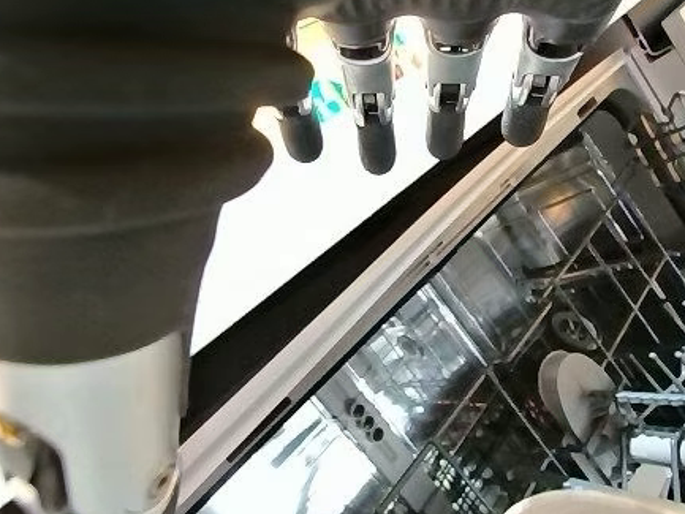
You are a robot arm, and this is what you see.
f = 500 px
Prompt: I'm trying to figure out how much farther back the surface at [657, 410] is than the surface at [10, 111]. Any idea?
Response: 27.7 centimetres

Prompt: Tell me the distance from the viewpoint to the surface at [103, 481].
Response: 7.2 centimetres

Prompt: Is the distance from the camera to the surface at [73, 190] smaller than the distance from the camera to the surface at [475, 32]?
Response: Yep

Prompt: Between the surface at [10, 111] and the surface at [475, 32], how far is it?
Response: 10.9 centimetres

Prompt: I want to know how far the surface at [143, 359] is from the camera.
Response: 6.6 centimetres

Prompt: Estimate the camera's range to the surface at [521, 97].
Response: 15.2 centimetres

